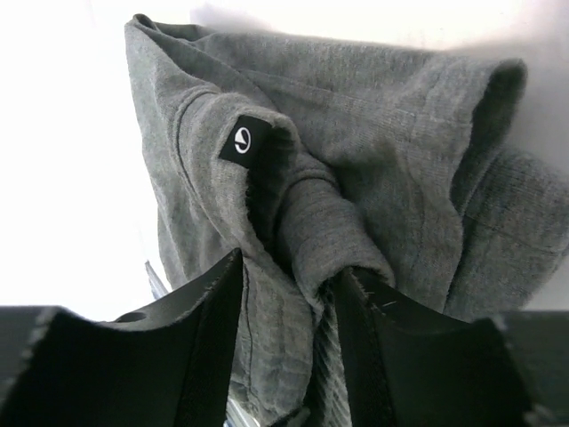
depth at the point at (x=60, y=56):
56.4 centimeters.
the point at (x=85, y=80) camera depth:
59.3 centimeters.
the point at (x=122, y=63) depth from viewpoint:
48.8 centimeters.
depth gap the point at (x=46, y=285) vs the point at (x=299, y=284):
51.1 centimeters.
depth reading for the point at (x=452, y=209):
11.2 centimeters.
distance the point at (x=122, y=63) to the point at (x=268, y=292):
48.8 centimeters.
